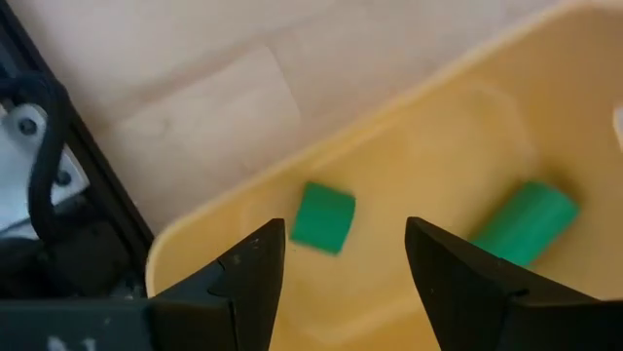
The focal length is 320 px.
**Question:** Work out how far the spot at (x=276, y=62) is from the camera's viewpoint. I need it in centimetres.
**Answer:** around 17.2 centimeters

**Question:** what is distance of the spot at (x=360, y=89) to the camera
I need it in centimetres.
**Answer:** around 17.6 centimeters

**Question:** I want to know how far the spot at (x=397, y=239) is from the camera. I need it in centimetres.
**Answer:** around 19.7 centimeters

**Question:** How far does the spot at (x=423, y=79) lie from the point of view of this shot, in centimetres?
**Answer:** around 17.4 centimeters

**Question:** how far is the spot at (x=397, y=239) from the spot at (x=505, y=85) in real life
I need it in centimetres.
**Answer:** around 10.8 centimeters

